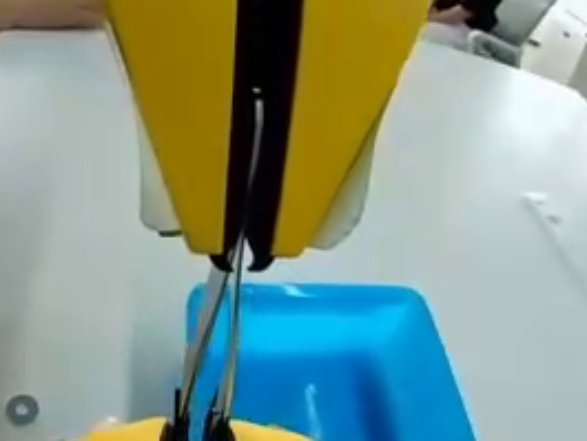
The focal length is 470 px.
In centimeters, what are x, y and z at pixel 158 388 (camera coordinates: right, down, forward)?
(-6.3, 8.3, 21.2)

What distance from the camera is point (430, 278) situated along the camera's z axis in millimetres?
331

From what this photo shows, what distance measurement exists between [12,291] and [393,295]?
20.4cm

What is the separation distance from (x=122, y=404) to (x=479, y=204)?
1.175 feet

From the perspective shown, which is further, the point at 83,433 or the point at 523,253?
the point at 523,253

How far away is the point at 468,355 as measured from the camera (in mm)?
286

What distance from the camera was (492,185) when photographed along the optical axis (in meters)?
0.466

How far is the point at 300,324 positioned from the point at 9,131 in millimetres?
274

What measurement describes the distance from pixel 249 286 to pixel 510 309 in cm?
22.9

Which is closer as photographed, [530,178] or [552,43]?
[530,178]

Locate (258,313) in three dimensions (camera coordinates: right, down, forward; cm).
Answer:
(-1.6, 4.3, 21.6)

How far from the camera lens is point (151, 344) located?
230 millimetres

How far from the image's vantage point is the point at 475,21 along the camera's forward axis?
1902mm

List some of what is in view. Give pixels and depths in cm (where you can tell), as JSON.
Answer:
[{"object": "blue container", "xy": [397, 380], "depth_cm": 23.3}, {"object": "tweezers", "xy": [202, 333]}, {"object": "washer", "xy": [21, 408], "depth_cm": 17.9}]

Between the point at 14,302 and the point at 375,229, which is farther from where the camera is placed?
the point at 375,229

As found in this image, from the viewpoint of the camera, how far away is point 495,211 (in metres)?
0.429

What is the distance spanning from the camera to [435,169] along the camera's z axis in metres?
0.452

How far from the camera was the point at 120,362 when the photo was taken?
21.6 centimetres
